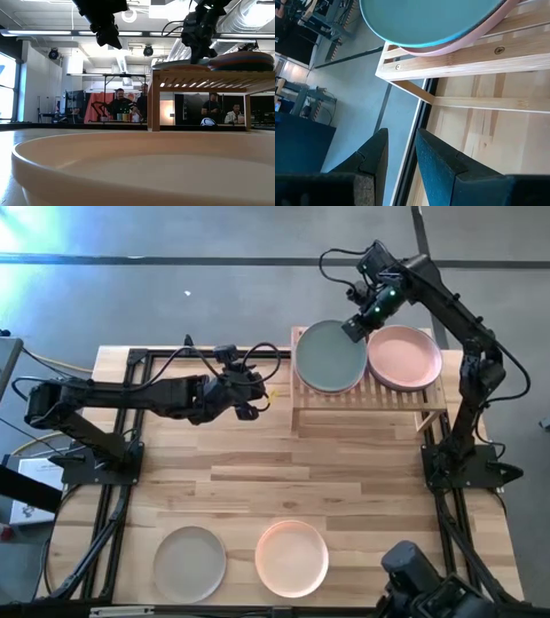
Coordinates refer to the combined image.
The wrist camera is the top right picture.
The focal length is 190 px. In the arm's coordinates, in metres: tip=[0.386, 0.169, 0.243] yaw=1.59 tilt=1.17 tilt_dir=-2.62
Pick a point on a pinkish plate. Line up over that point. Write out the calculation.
Pinkish plate: at (472, 35)
Going straight down, the gripper lands at: (534, 186)
Error right in the picture ≈ 0.040 m (measured parallel to the ground, though from here the point appears left of the landing spot)
Error up in the picture ≈ 0.115 m
Picture right, in the arm's axes = (cos(yaw), sin(yaw)) = (cos(1.59), sin(1.59)) = (-0.019, 1.000)
Picture up, in the arm's axes = (-sin(yaw), cos(yaw)) = (-1.000, -0.019)
Move = error right · picture right + error up · picture up = 0.040 · (-0.019, 1.000) + 0.115 · (-1.000, -0.019) = (-0.116, 0.038) m
New position = tip + move = (0.386, 0.169) + (-0.116, 0.038) = (0.270, 0.207) m
Distance to move = √((-0.116)² + 0.038²) = 0.122 m
Already lined up (within 0.02 m)? 0.122 ≥ 0.02, so no
